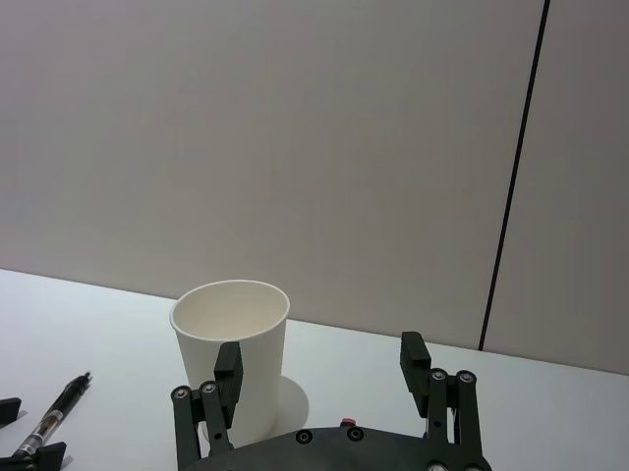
Give the depth of the spot at pixel [286, 349] relative to the camera. Tell me briefly.
Depth: 0.419 m.

Give the depth of the spot at pixel [251, 146] relative to the camera. Tell me briefly.
Depth: 0.410 m.

Give the depth of the spot at pixel [610, 342] relative to the camera. Tell me briefly.
Depth: 0.369 m.

Give the depth of the spot at pixel [415, 167] relative to the camera. Tell me briefly.
Depth: 0.367 m.

Give the depth of the spot at pixel [88, 173] relative to the camera. Tell me briefly.
Depth: 0.486 m.

